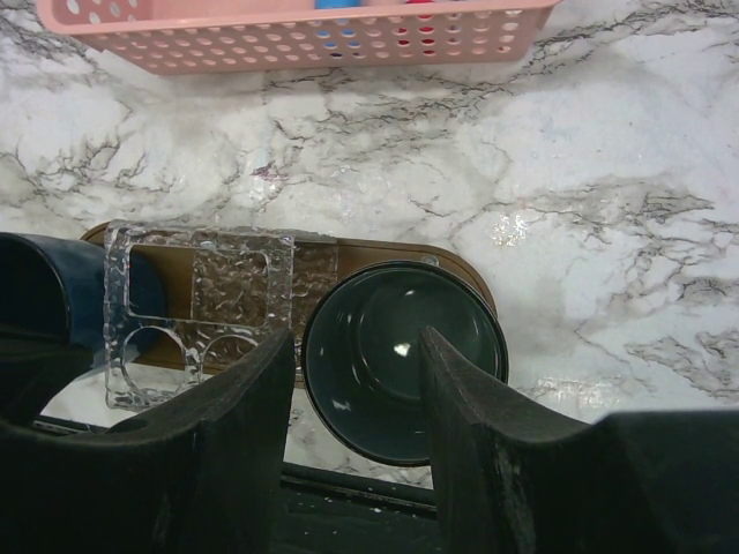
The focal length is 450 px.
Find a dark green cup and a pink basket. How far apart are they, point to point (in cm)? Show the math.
Dark green cup: at (363, 329), depth ≈ 24.0 cm
Pink basket: at (170, 37), depth ≈ 25.7 cm
Gap across the image ≈ 20.0 cm
Depth gap = 25.7 - 24.0 = 1.7 cm
Straight-line distance = √(gap across the image² + depth gap²) = √(20.0² + 1.7²) = 20.1 cm
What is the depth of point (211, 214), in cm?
33.4
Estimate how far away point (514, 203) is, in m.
0.294
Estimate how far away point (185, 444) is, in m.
0.065
